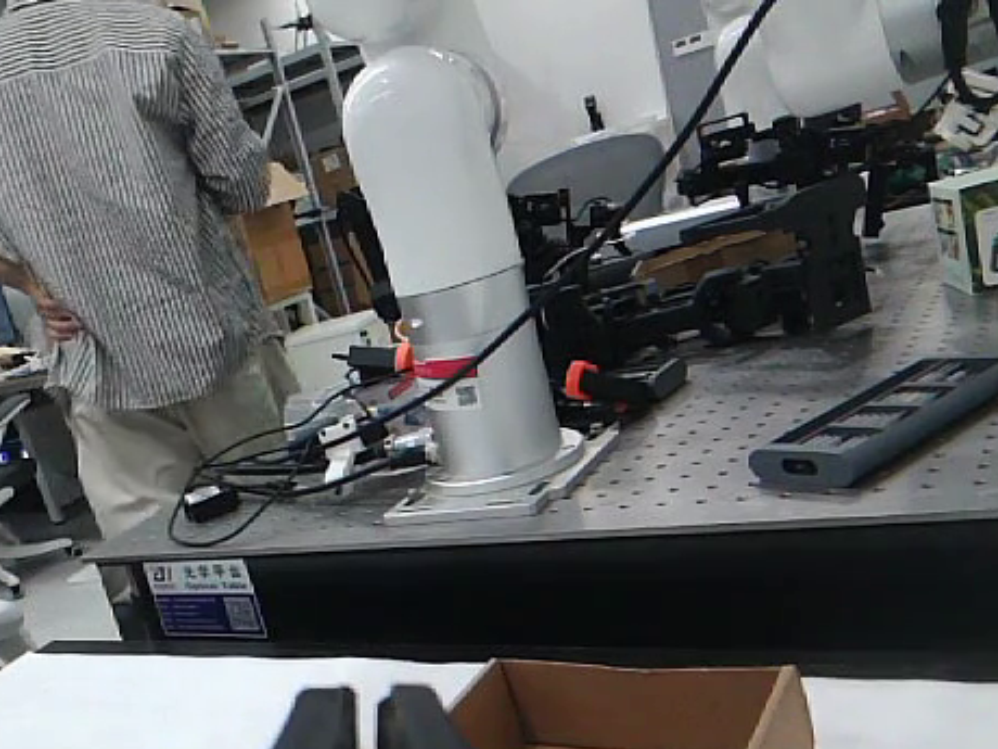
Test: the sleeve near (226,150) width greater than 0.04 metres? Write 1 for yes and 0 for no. 1
